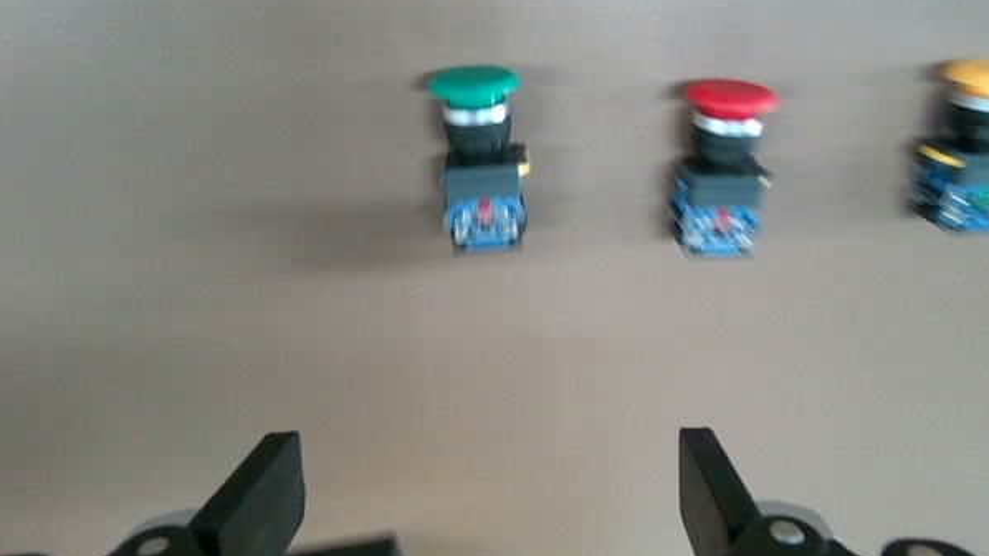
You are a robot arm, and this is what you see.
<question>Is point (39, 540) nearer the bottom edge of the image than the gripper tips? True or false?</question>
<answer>True.</answer>
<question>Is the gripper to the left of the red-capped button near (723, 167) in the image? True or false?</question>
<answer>True.</answer>
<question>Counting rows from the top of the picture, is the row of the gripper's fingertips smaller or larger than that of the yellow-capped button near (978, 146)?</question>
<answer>The row number is larger for the gripper's fingertips.</answer>
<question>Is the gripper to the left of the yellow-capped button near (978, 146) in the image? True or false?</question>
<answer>True.</answer>
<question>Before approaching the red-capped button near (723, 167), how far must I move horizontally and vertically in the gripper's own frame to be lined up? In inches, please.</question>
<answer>In gripper coordinates, pointing the fingers straight at the red-capped button near (723, 167) calls for a shift of 3.8 inches to the right and 2.5 inches up.</answer>
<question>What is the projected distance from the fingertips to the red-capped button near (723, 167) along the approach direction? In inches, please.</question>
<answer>Looks like 5.0 inches.</answer>
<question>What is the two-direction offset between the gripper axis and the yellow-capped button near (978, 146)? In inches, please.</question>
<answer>It's 8.5 inches to the right and 2.9 inches up in the gripper's frame.</answer>
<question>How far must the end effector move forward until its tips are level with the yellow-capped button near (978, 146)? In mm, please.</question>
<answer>About 136 millimetres along the axis.</answer>
